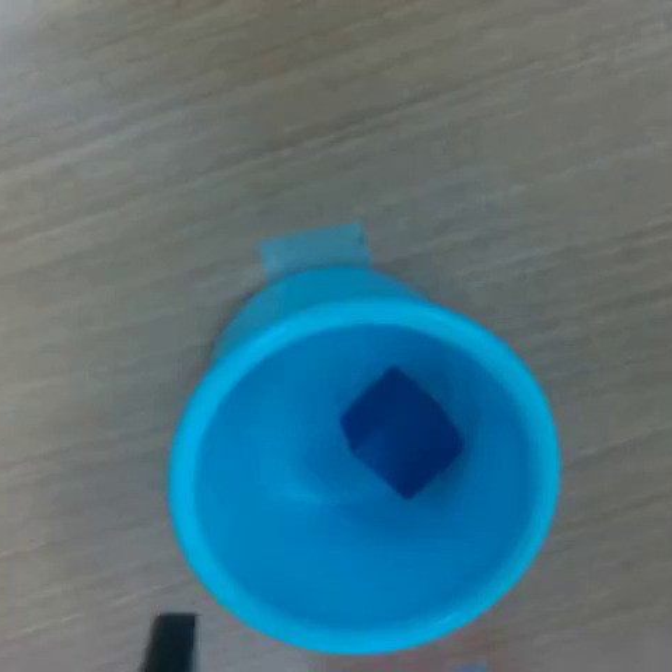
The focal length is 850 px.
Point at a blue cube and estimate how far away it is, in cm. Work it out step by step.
Position in the image: (399, 433)
Edges: (361, 394), (439, 472)
Span in the image = √((439 - 361)² + (472 - 394)²) = 110 px
Real span ≈ 3.6 cm
Depth = focal length · real span / span in the image = 850 · 3.6 / 110 = 27.8 cm
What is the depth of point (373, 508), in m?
0.28
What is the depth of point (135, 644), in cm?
31.8
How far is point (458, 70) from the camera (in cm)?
25.8
